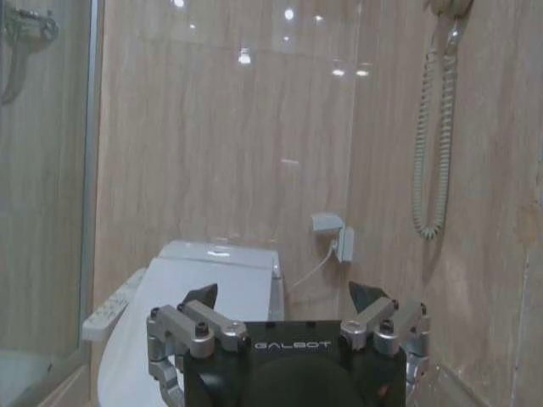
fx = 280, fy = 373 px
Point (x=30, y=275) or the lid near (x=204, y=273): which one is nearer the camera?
Closer: the lid near (x=204, y=273)
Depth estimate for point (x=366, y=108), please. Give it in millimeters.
Somewhere near 959 millimeters.
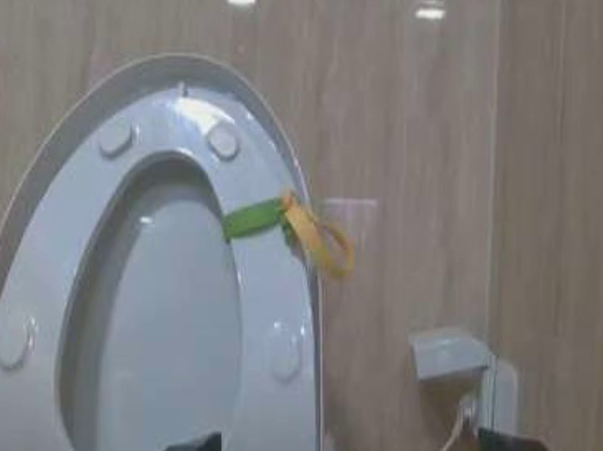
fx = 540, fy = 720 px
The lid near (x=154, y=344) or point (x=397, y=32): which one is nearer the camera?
Closer: the lid near (x=154, y=344)
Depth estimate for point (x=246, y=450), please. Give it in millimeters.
Somewhere near 529 millimeters.
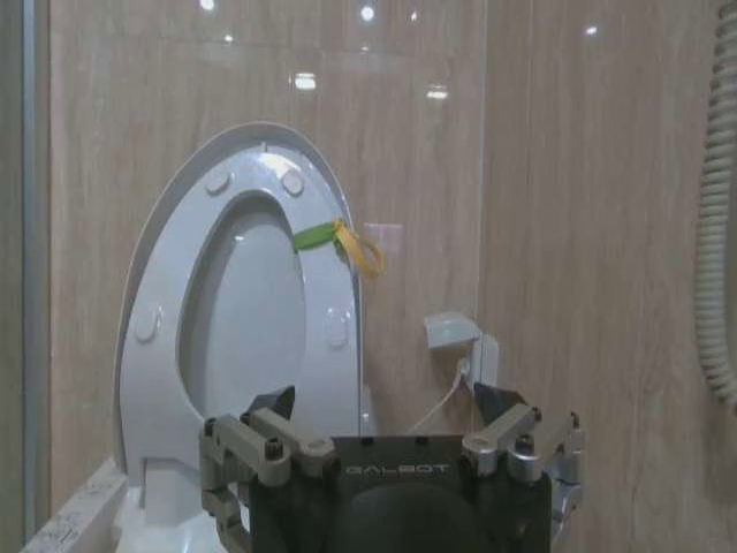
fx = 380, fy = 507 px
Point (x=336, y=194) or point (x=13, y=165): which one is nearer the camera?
Closer: point (x=336, y=194)
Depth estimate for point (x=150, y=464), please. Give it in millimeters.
Somewhere near 561 millimeters.
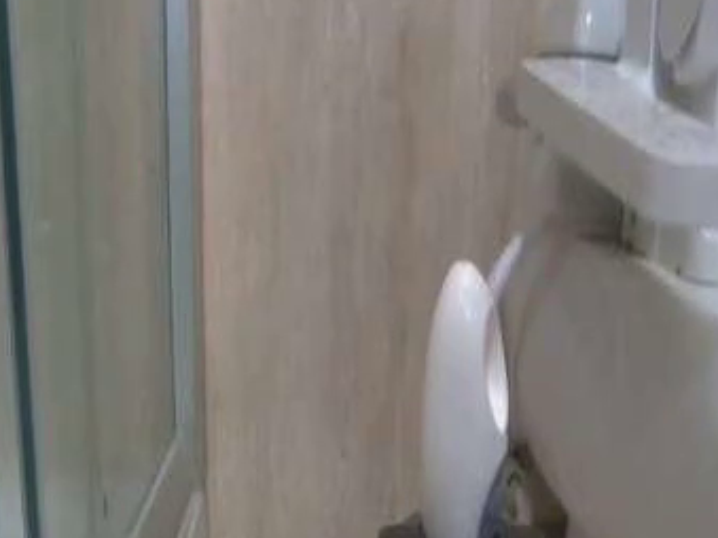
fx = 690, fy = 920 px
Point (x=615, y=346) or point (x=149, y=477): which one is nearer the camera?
Closer: point (x=615, y=346)
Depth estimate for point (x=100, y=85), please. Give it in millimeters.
Somewhere near 618 millimeters.
